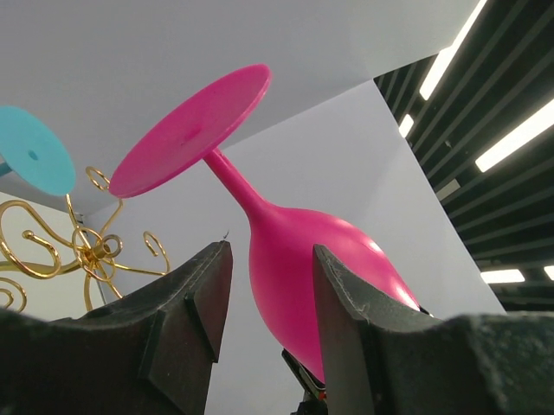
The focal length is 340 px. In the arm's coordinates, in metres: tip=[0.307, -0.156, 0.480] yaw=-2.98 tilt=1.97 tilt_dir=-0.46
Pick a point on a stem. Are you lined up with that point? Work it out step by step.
Stem: pixel (254, 205)
Where the gripper would land if lowered straight down: (270, 247)
Gap right in the image ≈ -0.020 m
Gap up in the image ≈ 0.005 m
Image right, in the arm's axes = (cos(yaw), sin(yaw)) = (cos(-2.98), sin(-2.98)) = (-0.987, -0.161)
Image up, in the arm's axes = (-sin(yaw), cos(yaw)) = (0.161, -0.987)
Move = gap right × image right + gap up × image up = -0.020 × (-0.987, -0.161) + 0.005 × (0.161, -0.987) = (0.021, -0.002) m
Goal = tip + move = (0.307, -0.156) + (0.021, -0.002) = (0.328, -0.158) m
Length of the move = √(0.021² + (-0.002)²) = 0.021 m
Lined up (within 0.02 m)? 0.021 ≥ 0.02, so no
